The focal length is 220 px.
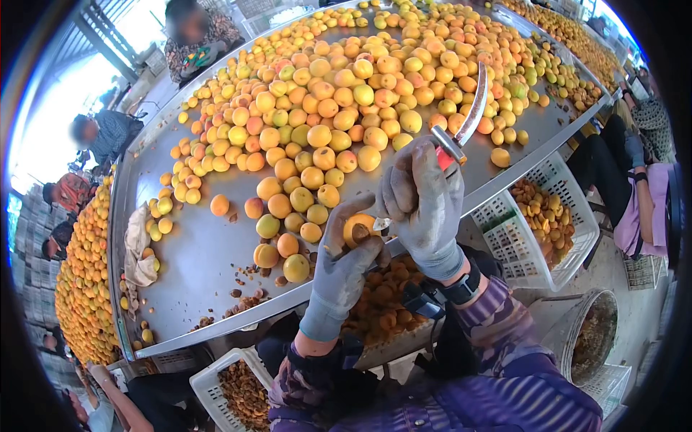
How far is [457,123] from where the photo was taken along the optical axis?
376 mm

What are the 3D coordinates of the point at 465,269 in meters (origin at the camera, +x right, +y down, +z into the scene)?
(0.132, 0.054, 0.212)

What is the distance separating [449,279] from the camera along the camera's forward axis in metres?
0.211

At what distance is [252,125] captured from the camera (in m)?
0.456

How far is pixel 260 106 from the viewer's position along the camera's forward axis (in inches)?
16.54

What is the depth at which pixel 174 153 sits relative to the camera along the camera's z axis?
0.566 m

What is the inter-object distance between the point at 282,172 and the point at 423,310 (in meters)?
0.353

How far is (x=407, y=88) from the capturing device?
397mm

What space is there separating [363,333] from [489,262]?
43.5 cm

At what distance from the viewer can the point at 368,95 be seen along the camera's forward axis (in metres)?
0.400

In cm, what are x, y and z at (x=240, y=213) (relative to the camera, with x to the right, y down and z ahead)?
(-23.6, -1.2, 46.3)

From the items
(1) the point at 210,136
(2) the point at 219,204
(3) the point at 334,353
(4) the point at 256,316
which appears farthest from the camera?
(1) the point at 210,136

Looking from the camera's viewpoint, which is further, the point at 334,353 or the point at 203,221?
the point at 203,221

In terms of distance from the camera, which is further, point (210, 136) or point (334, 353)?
point (210, 136)

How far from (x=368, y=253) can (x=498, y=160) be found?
0.340 m

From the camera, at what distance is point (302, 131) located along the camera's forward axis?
1.466ft

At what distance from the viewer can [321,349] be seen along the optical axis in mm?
243

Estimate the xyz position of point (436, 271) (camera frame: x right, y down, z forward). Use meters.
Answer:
(0.094, 0.054, 0.211)

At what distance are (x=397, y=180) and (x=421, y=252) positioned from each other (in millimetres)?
70

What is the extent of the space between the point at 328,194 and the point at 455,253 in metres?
0.241

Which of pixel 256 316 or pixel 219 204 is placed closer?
pixel 256 316

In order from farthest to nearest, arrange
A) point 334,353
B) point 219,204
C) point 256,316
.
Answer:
point 219,204 > point 256,316 > point 334,353

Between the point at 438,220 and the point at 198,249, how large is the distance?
528 millimetres
